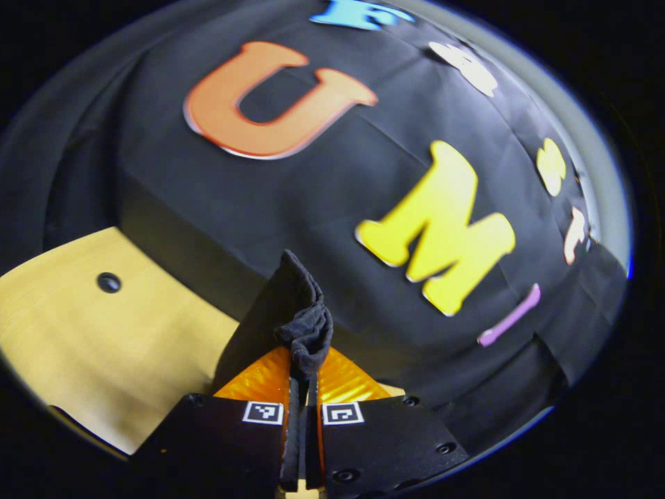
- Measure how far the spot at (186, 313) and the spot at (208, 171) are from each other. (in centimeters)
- 38.8 centimeters
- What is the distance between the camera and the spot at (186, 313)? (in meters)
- 0.443 meters
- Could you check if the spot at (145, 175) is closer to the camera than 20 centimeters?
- no
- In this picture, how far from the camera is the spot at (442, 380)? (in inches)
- 26.6 inches
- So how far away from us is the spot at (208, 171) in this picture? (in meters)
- 0.380 meters
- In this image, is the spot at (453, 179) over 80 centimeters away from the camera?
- no
